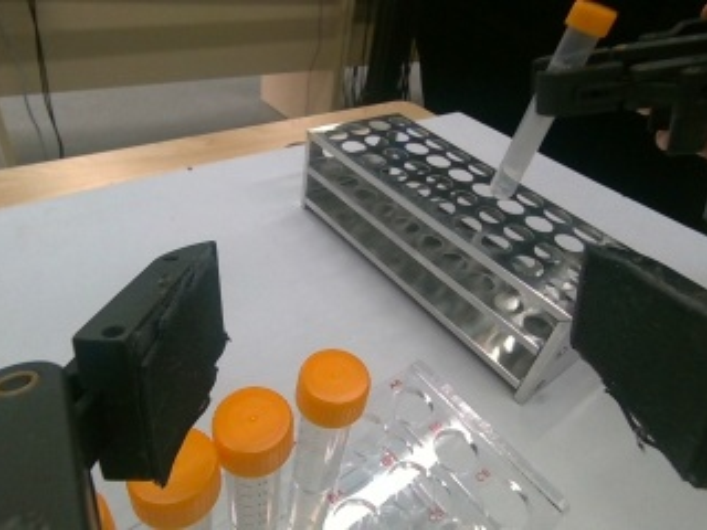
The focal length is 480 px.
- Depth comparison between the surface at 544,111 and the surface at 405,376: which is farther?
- The surface at 544,111.
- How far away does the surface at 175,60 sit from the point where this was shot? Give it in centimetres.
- ~150.9 centimetres.
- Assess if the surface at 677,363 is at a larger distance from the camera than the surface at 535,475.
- No.
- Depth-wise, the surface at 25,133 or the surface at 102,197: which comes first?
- The surface at 102,197.
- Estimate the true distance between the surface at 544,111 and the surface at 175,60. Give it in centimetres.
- ~152.9 centimetres.
